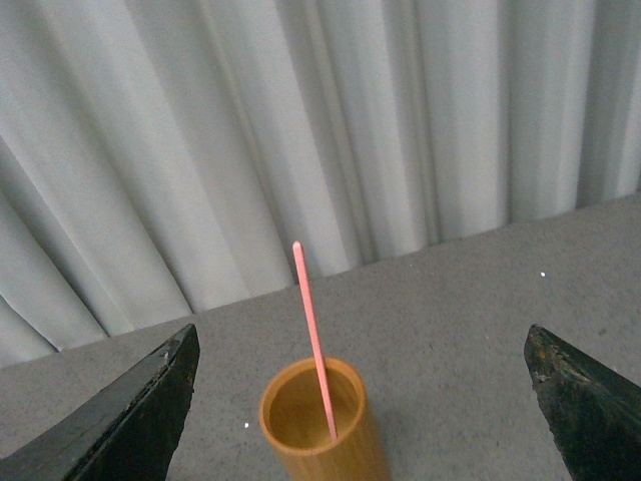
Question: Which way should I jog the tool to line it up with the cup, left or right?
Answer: left

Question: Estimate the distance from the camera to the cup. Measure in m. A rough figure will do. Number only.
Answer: 0.32

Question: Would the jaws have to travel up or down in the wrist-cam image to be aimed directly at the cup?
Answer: down

